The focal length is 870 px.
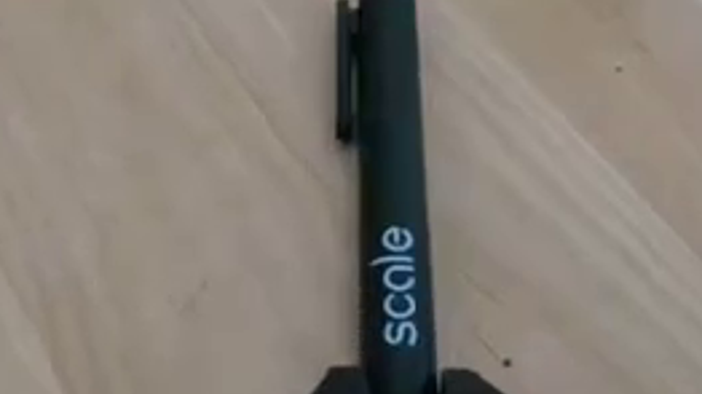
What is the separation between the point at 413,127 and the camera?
0.382 ft

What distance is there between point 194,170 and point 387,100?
2.8 centimetres

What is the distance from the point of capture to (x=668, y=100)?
14.6 cm

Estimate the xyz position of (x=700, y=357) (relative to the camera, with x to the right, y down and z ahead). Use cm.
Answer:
(4.8, 2.2, 11.9)

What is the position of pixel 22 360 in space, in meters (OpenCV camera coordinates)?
(-0.038, 0.019, 0.096)

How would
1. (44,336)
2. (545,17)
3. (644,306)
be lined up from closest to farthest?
(44,336)
(644,306)
(545,17)

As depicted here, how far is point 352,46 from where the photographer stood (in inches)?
5.14

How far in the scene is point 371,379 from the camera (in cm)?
10.2

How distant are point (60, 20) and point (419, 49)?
52mm

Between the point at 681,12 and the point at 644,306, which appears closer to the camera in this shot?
the point at 644,306

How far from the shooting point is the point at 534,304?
0.385 ft

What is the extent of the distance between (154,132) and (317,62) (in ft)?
0.089

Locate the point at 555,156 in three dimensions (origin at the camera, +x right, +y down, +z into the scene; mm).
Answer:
(31, -6, 133)

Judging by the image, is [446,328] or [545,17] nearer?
[446,328]

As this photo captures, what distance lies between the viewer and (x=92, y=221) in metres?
0.108

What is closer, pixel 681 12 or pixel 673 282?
pixel 673 282

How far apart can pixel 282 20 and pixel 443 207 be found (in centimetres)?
4.0

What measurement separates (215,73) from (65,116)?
0.89 inches

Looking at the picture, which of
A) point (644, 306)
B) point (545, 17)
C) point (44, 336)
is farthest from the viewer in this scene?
point (545, 17)

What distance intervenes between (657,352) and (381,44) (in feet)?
0.186

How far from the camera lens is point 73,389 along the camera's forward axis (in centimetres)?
9.4

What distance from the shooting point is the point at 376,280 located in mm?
104

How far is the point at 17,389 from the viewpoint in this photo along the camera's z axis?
9.4cm
